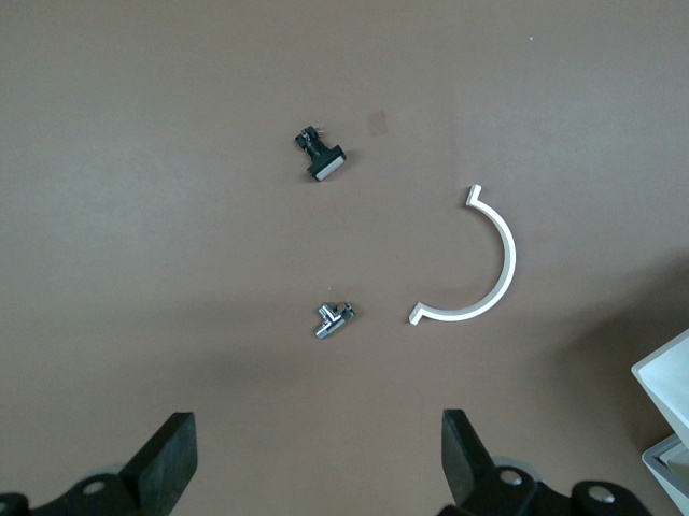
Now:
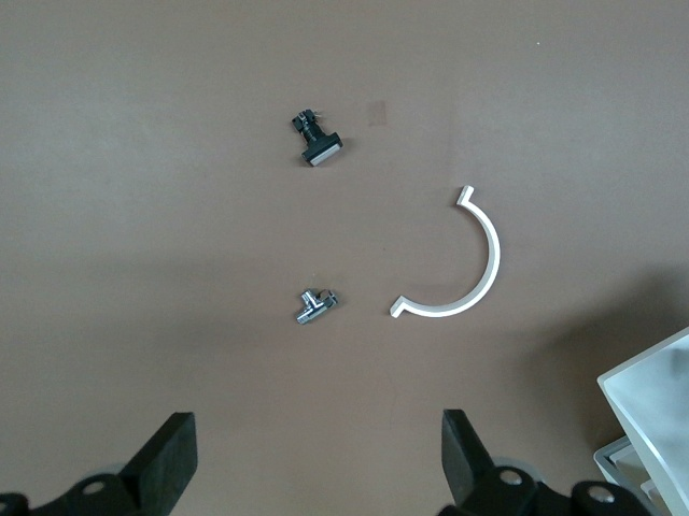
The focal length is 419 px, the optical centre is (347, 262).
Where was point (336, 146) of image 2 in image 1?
[340, 159]
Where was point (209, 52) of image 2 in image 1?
[211, 82]
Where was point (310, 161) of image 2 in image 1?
[316, 176]
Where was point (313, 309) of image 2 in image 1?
[331, 322]
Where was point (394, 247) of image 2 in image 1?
[407, 254]
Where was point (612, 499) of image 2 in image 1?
on the gripper
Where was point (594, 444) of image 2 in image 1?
[641, 444]
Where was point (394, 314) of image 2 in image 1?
[413, 321]
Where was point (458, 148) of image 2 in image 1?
[461, 149]
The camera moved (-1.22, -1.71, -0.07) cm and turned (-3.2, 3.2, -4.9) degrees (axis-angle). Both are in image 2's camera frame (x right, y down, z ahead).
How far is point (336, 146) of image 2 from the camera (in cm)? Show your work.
Match in image 1: (340, 159)
Lens distortion: small
Corrected for the turn = (340, 159) rotated by (3.2, -3.2, 4.9) degrees = (326, 132)
Disparity in y = 132 - 146 = -14 px
Pixels from centre = 132 - 262 = -130 px
Depth = (focal length * move down - pixels from centre * move ahead) / disparity = (419 * (-1.71) - (-130) * (-0.07)) / (-14) = (-716.49 - 9.1) / (-14) = -725.59 / (-14) = 51.8 cm
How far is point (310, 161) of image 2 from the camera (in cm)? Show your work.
Match in image 1: (316, 176)
Lens distortion: small
Corrected for the turn = (316, 176) rotated by (3.2, -3.2, 4.9) degrees = (300, 147)
Disparity in y = 147 - 161 = -14 px
Pixels from centre = 147 - 262 = -115 px
Depth = (focal length * move down - pixels from centre * move ahead) / disparity = (419 * (-1.71) - (-115) * (-0.07)) / (-14) = (-716.49 - 8.05) / (-14) = -724.54 / (-14) = 51.8 cm
